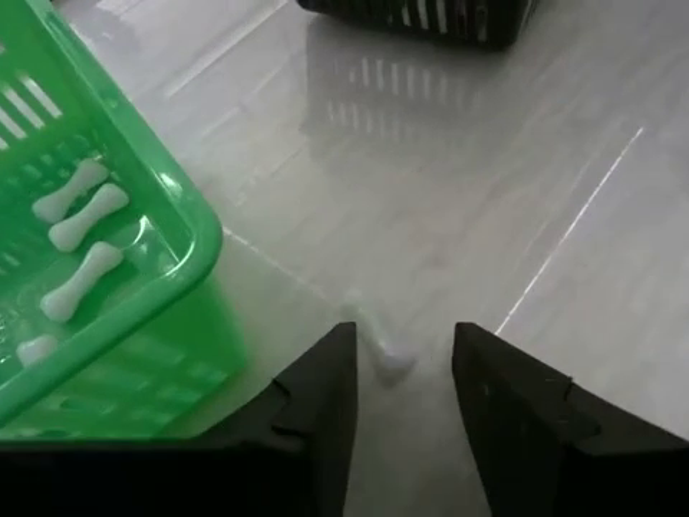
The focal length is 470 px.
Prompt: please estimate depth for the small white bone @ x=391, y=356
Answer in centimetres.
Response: 11.2

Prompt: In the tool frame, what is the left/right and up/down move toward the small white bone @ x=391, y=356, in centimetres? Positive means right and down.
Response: (-0.4, 0.4)

